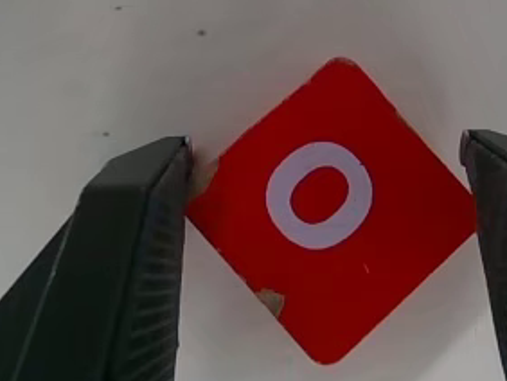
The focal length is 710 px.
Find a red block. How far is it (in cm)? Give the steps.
Pixel: (329, 207)
Edges: (257, 123), (407, 294)
Size in the image = √((407 − 257)² + (294 − 123)²) = 227 px
Actual size ≈ 3.4 cm
Depth = focal length × actual size / size in the image = 710 × 3.4 / 227 = 10.6 cm
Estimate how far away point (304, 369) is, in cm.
10.0
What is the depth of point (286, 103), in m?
0.11
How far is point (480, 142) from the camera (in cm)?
10.2
